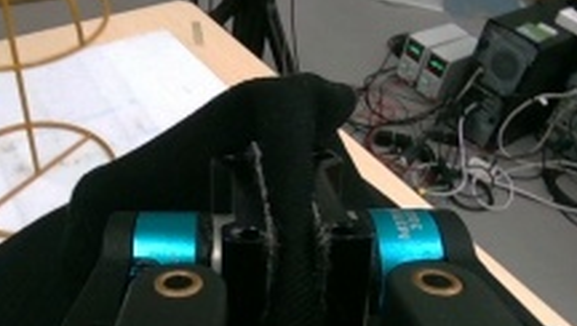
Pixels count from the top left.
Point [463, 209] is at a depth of 161 centimeters.
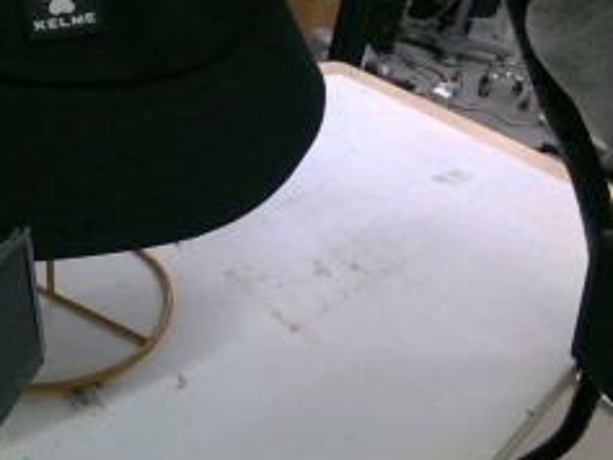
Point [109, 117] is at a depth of 21 centimeters.
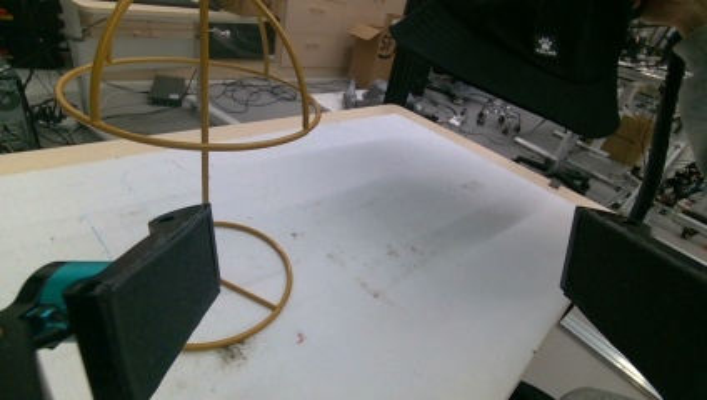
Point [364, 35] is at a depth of 292 centimeters.
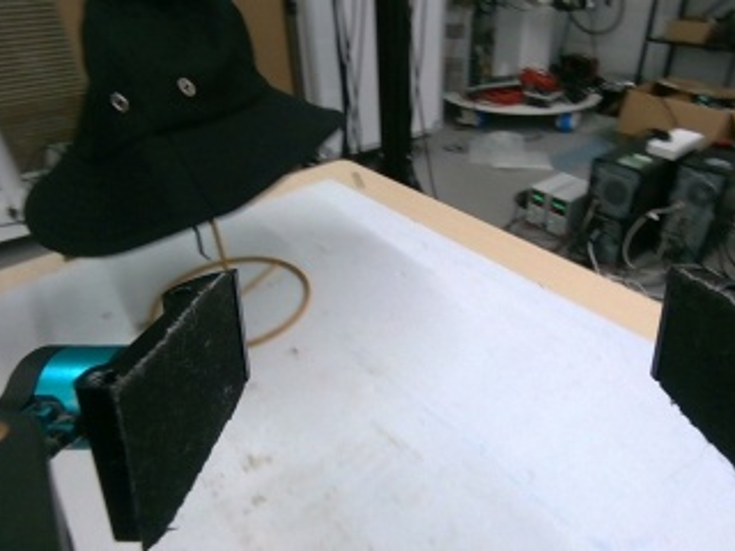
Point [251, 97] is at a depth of 37 centimeters.
